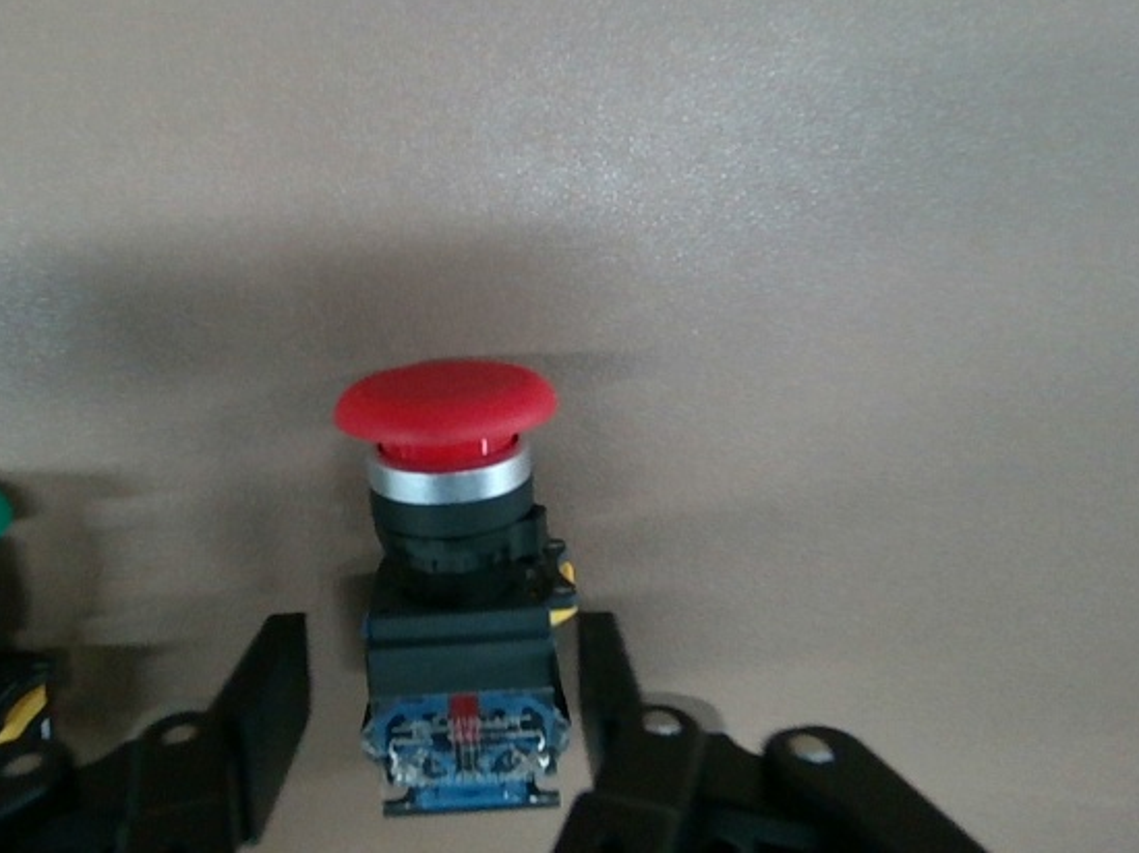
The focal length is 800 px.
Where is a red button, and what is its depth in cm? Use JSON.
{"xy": [440, 417], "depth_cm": 13.3}
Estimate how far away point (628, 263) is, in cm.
15.5
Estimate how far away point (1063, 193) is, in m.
0.154
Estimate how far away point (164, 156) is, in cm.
15.1
